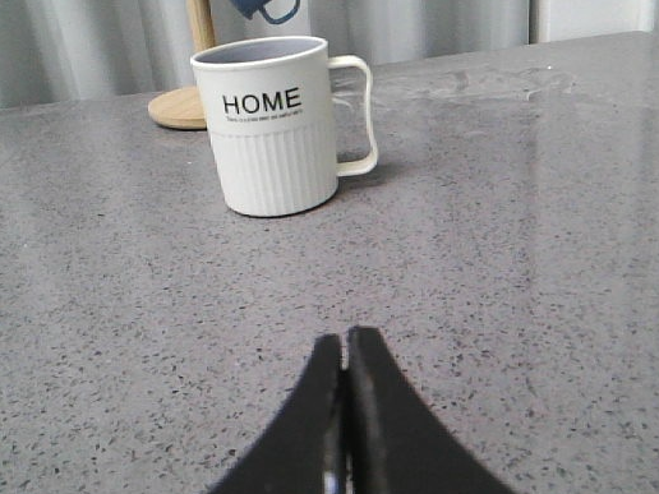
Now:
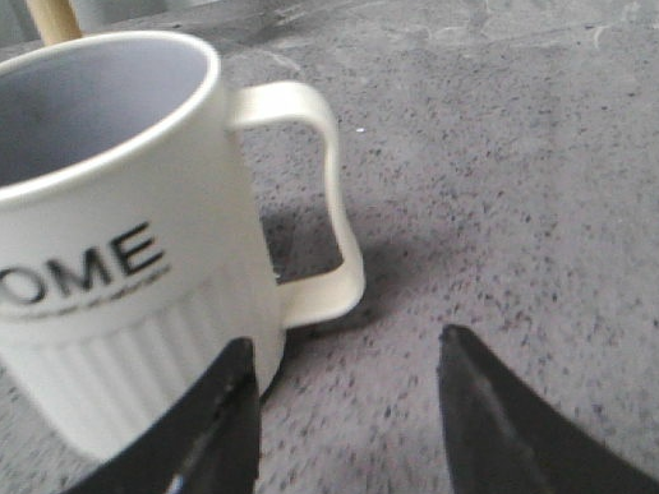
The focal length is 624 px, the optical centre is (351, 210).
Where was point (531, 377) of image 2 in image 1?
[451, 197]
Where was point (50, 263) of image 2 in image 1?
[263, 95]
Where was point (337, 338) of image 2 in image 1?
[363, 189]
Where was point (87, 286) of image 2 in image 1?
[273, 108]
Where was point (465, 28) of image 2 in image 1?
[453, 90]
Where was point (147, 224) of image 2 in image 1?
[297, 88]
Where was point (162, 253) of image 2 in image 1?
[300, 103]
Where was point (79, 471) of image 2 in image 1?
[241, 218]
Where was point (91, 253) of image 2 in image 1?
[278, 93]
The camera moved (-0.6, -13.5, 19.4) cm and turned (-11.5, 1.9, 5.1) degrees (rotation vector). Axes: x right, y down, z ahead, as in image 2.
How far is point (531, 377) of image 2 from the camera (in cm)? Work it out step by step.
In image 1: (451, 197)
Lens distortion: small
Without the rotation = (451, 197) rotated by (11.5, -1.9, -5.1) degrees = (425, 62)
Parallax in y = 62 - 377 = -315 px
Pixels from centre = 62 - 210 = -148 px
Depth = (focal length × move down - pixels from centre × move ahead) / parallax = (624 × (-13.5) - (-148) × 19.4) / (-315) = (-8424 - (-2871.2)) / (-315) = -5552.8 / (-315) = 17.6 cm
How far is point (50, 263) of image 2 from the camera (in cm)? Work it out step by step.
In image 1: (263, 95)
Lens distortion: small
Without the rotation = (263, 95) rotated by (11.5, -1.9, -5.1) degrees = (220, -32)
Parallax in y = -32 - 263 = -295 px
Pixels from centre = -32 - 210 = -242 px
Depth = (focal length × move down - pixels from centre × move ahead) / parallax = (624 × (-13.5) - (-242) × 19.4) / (-295) = (-8424 - (-4694.8)) / (-295) = -3729.2 / (-295) = 12.6 cm
